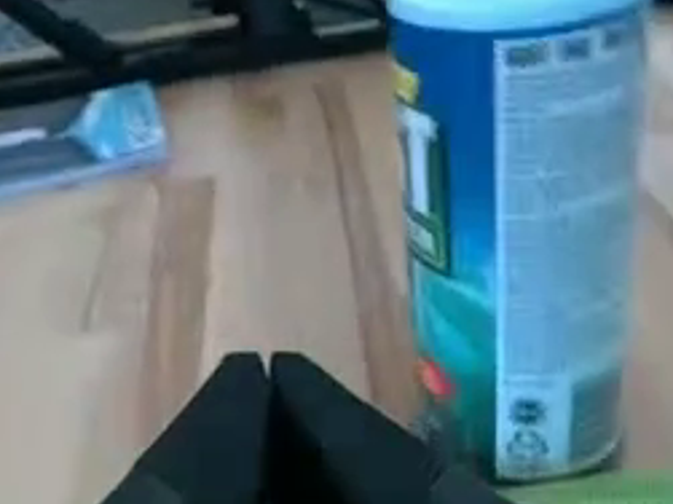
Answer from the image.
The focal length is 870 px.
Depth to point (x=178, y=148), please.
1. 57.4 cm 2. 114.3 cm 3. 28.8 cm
1.

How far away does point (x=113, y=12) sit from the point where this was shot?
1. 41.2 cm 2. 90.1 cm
2.

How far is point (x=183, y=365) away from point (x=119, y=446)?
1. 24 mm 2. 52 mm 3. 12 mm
2.

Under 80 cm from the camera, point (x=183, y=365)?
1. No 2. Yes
2.

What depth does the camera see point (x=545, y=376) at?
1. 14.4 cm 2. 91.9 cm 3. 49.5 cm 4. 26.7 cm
4.

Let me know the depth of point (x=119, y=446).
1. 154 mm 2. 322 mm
2.

